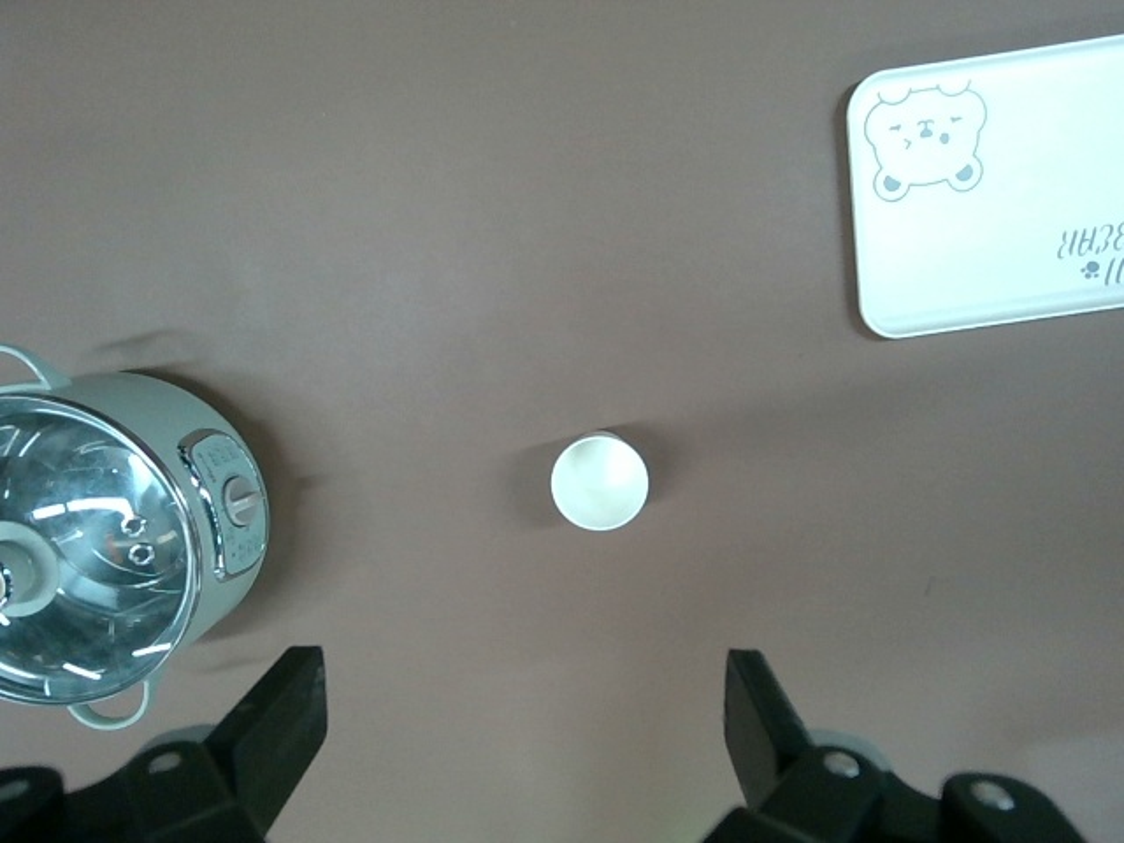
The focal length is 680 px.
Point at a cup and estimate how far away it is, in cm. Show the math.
Location: (599, 478)
Endpoints: (565, 449), (633, 516)
Size in the image = √((633 − 565)² + (516 − 449)²) = 95 px
True size ≈ 7.5 cm
Distance = focal length × true size ÷ size in the image = 680 × 7.5 ÷ 95 = 53.7 cm
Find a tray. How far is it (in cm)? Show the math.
Location: (989, 158)
Endpoints: (976, 59), (1012, 320)
Size in the image = √((1012 − 976)² + (320 − 59)²) = 263 px
True size ≈ 22.1 cm
Distance = focal length × true size ÷ size in the image = 680 × 22.1 ÷ 263 = 57.1 cm
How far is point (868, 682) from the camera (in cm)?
66.1
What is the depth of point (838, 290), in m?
0.60
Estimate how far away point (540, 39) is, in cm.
56.4
